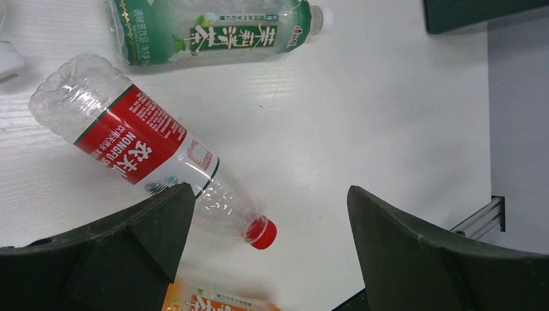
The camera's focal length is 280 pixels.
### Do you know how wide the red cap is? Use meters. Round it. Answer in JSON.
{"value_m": 0.03}

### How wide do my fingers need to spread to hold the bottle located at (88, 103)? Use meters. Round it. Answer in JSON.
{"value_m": 0.06}

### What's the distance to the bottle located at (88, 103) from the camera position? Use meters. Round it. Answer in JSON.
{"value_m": 0.18}

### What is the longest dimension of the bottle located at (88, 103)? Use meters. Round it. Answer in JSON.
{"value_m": 0.22}

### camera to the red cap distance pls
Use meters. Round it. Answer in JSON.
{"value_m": 0.28}

